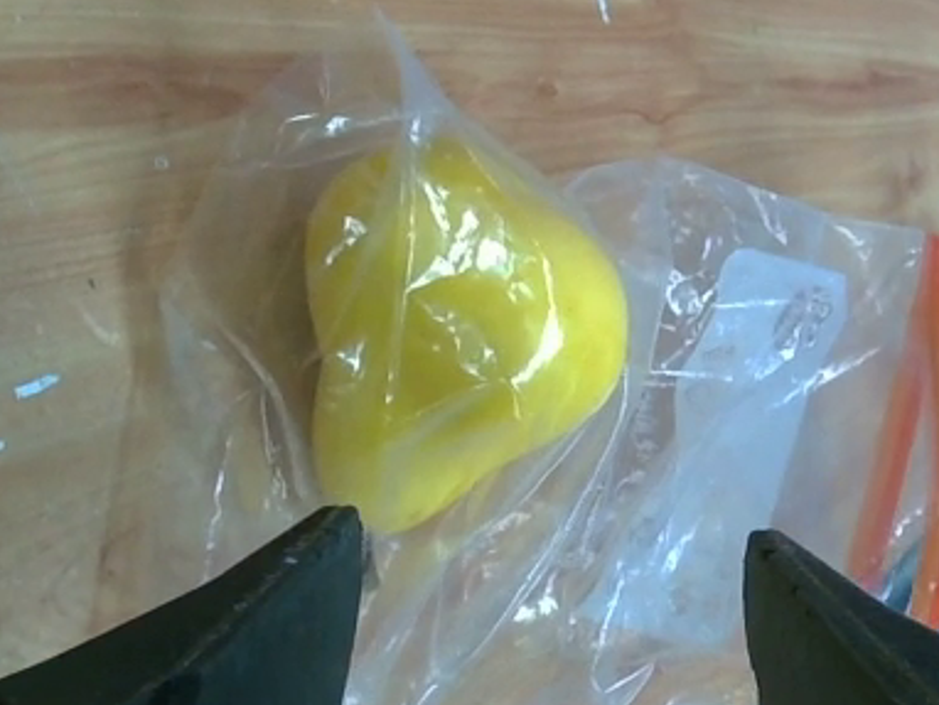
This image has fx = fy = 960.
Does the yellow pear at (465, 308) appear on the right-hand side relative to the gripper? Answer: Nope
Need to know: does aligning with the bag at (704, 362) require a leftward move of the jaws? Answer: Nope
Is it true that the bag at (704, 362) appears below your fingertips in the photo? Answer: Nope
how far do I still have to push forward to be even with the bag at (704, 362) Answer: 133 mm
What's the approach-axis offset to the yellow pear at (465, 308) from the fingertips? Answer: 60 mm
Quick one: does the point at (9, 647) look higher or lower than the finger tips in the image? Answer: Lower
